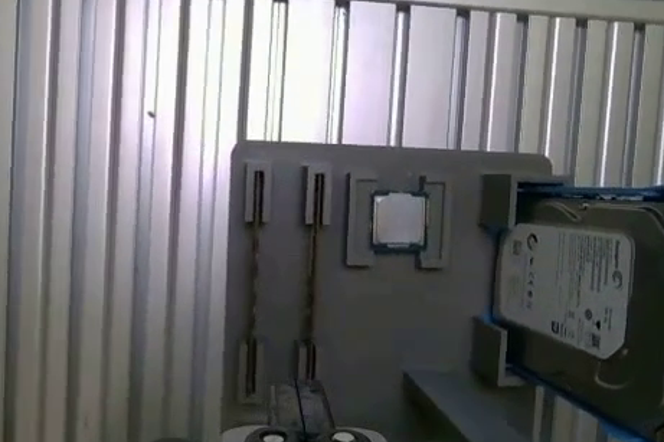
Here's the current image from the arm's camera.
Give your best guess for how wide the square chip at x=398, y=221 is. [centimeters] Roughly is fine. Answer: roughly 3 cm
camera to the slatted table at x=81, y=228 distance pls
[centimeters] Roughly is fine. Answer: Roughly 36 cm.
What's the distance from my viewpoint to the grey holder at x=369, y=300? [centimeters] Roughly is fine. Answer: It's about 36 cm away.
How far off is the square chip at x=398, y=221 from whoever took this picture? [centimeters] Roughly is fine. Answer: The camera is 35 cm from the square chip at x=398, y=221.
